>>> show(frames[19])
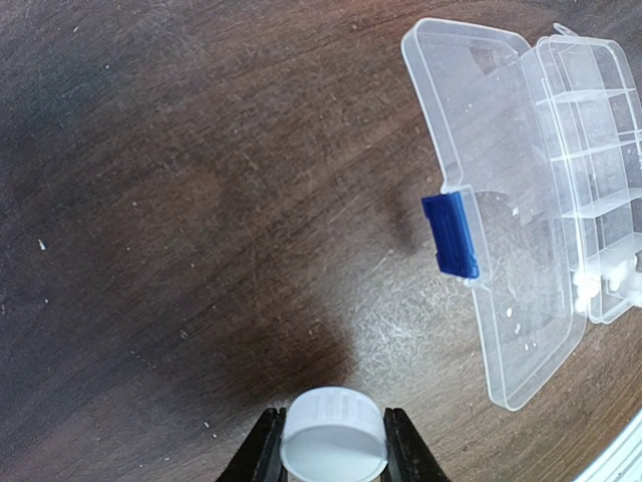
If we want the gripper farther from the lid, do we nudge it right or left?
Left.

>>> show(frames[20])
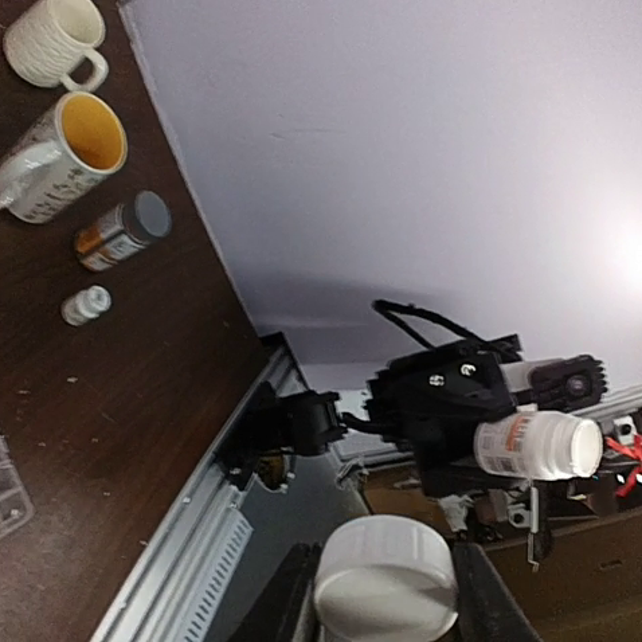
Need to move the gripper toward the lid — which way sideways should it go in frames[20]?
Left.

